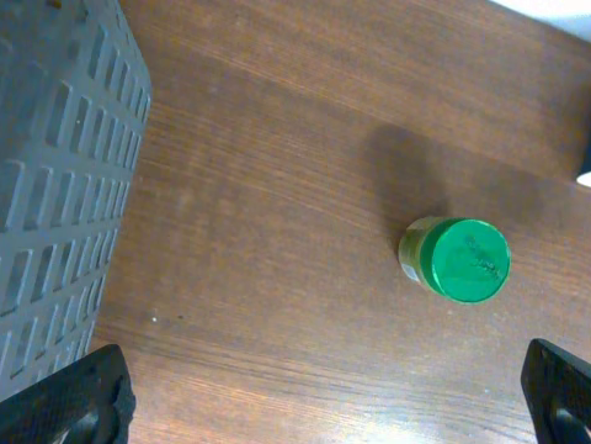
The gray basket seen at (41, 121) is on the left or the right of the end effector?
Relative to my fingers, the gray basket seen at (41, 121) is on my left.

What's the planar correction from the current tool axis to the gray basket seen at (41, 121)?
Aligning the claw with the gray basket seen at (41, 121) in the gripper frame takes 11.6 cm left and 3.8 cm up.

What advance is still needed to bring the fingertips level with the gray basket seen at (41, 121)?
Counting only the direction the gripper points, the gray basket seen at (41, 121) is ahead of the jaw tips by 9.1 cm.

